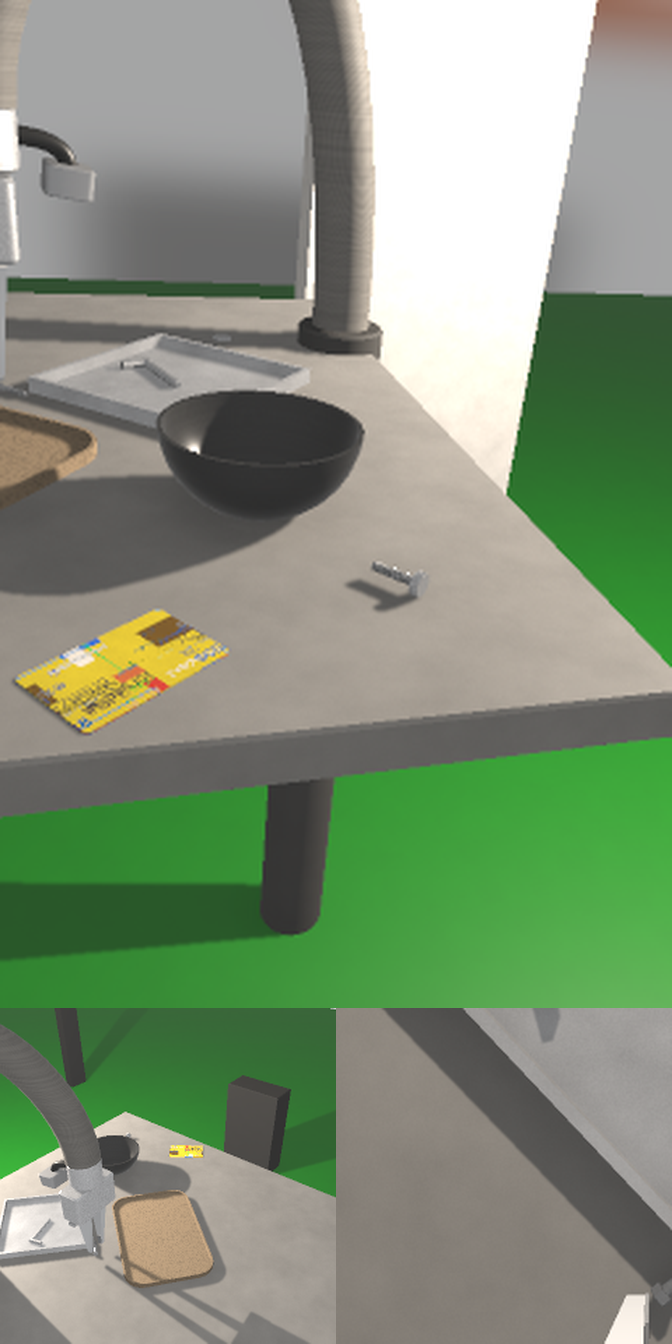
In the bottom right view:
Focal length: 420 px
the spot at pixel x=440, y=1224 camera range = 175 mm
the spot at pixel x=538, y=1238 camera depth = 163 mm
the spot at pixel x=538, y=1238 ↔ the spot at pixel x=440, y=1224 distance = 37 mm
